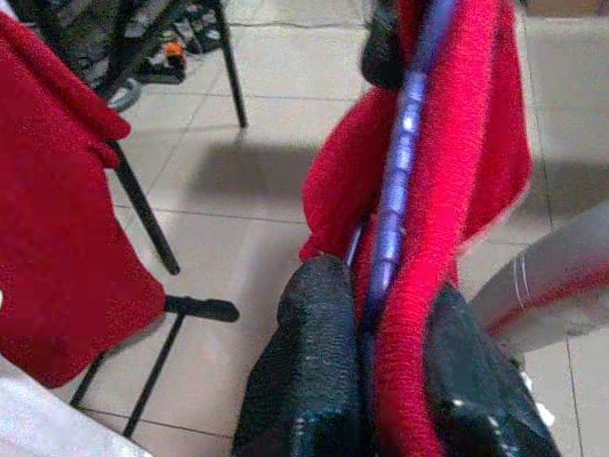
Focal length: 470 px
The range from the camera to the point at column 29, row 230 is 67.3 cm.
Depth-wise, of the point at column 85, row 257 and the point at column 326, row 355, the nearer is the point at column 326, row 355.
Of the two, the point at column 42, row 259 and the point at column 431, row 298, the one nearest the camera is the point at column 431, row 298.
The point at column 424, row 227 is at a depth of 6.9 cm.
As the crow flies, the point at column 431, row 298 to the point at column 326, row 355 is 1.7 cm.
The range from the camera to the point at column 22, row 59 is 56.4 cm.
